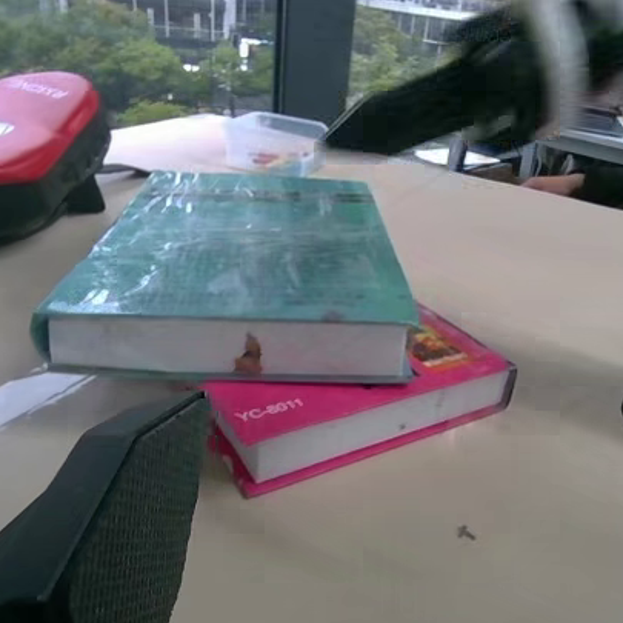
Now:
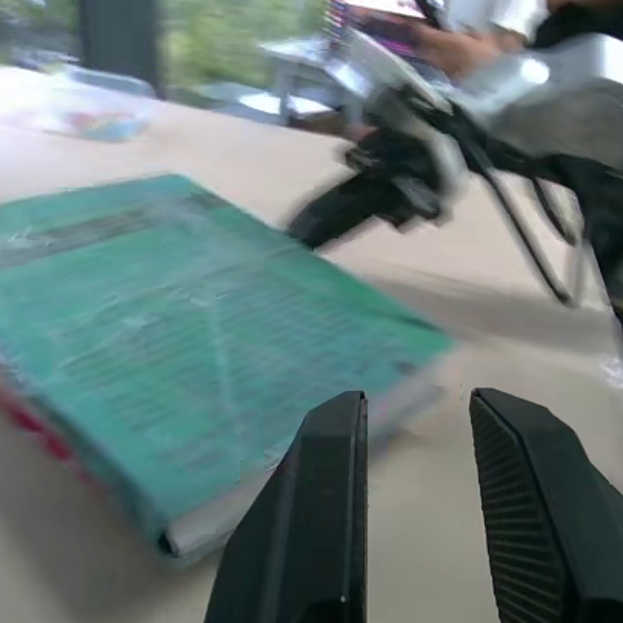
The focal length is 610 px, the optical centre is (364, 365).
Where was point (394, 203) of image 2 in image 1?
moved
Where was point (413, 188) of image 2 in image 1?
moved
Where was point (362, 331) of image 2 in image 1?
moved
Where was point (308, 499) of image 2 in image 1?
on the gripper
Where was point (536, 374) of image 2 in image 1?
out of view
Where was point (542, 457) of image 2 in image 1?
on the gripper
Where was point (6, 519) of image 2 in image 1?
hidden
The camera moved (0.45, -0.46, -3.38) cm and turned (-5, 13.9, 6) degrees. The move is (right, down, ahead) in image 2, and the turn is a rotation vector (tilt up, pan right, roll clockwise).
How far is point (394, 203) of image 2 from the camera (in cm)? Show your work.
Same point in image 1: it moved, so can't triangulate
Estimated depth ≈ 36.2 cm
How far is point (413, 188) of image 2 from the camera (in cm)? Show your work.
Same point in image 1: it moved, so can't triangulate
Estimated depth ≈ 35.3 cm
